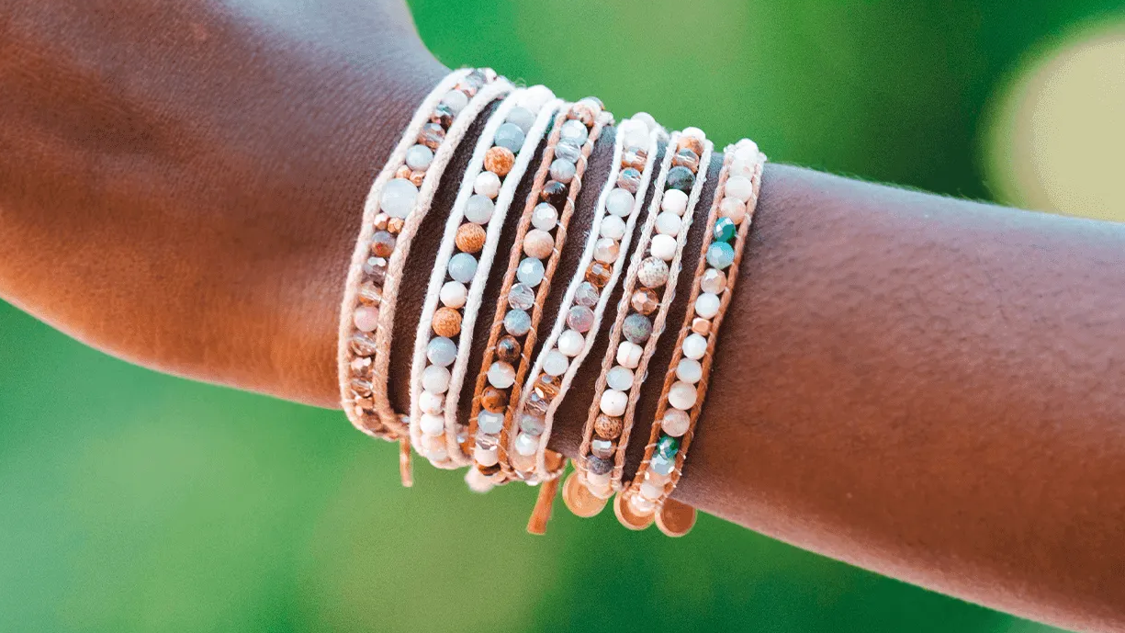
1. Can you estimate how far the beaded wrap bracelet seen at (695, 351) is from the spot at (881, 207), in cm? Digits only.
3.6
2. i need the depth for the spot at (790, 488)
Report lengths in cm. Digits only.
31.0
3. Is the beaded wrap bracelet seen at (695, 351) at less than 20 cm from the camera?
no
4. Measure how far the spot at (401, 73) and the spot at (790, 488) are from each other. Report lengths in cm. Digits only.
7.9
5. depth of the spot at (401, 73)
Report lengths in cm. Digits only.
32.2
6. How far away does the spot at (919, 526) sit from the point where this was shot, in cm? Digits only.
30.7
